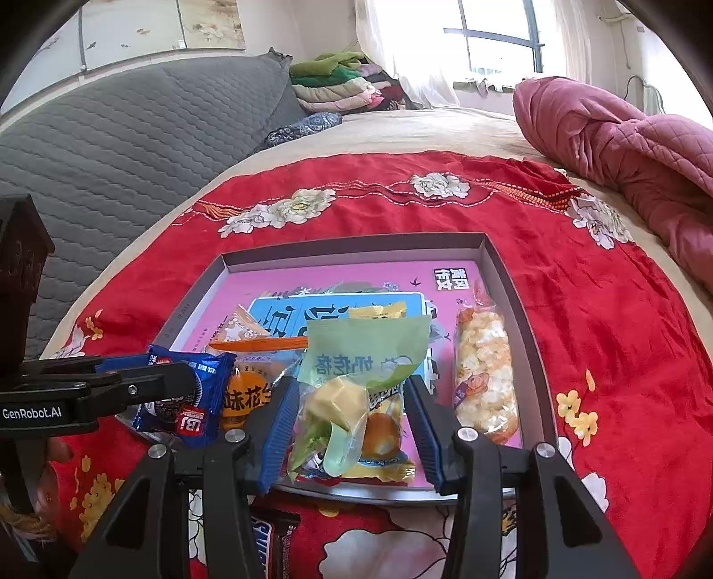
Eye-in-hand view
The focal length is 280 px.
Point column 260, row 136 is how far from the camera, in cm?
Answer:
103.2 centimeters.
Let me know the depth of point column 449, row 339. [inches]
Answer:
7.7 inches.
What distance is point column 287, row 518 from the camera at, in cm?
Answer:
11.9 centimeters.
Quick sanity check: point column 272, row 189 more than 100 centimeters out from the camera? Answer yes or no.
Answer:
No.
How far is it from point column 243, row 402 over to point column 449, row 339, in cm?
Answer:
14.9 centimeters.
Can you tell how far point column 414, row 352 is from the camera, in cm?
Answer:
13.4 centimeters.
